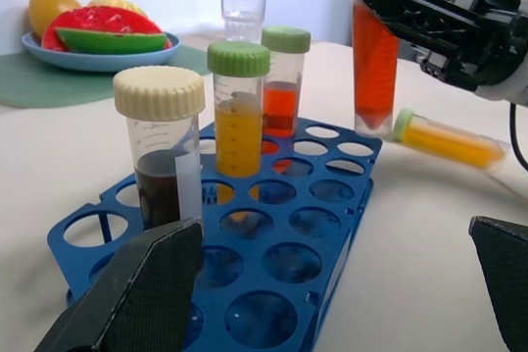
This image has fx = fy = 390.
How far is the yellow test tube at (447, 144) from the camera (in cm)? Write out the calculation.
Real size ≈ 3.3 cm
Opposite edges: (443, 157), (454, 127)
Size in the image = √((454 - 443)² + (157 - 127)²) = 32 px
Distance from the camera = focal length · real size / size in the image = 390 · 3.3 / 32 = 40.2 cm
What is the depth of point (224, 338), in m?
0.136
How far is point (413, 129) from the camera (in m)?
0.406
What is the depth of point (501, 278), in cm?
8.6
